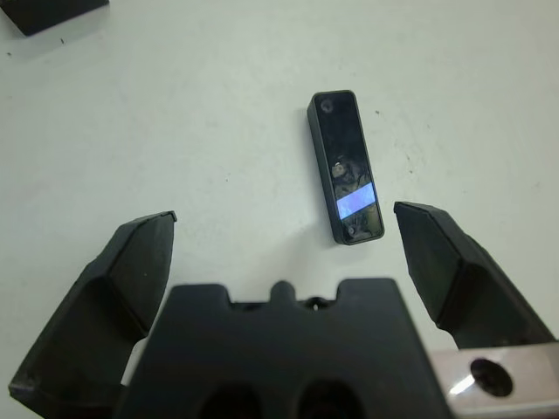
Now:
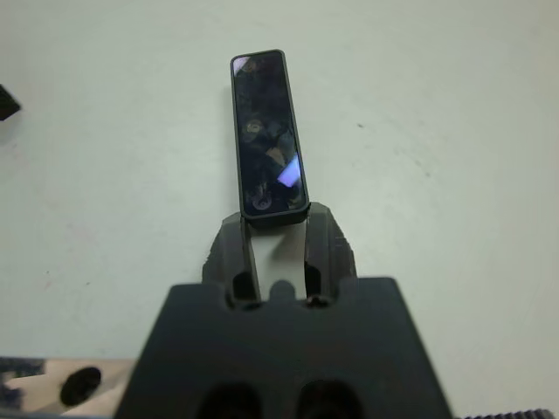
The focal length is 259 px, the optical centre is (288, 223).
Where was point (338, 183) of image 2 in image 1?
hidden
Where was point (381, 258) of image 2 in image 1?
hidden
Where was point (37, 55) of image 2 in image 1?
out of view
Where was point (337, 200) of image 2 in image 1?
hidden
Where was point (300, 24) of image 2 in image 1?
out of view
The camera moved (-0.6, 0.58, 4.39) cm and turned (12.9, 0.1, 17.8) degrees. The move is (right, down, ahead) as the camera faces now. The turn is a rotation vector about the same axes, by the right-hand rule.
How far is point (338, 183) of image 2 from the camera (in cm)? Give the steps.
In image 1: hidden, so can't triangulate
Estimated depth: about 15.0 cm
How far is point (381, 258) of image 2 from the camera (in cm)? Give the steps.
In image 1: hidden, so can't triangulate
Estimated depth: about 13.8 cm
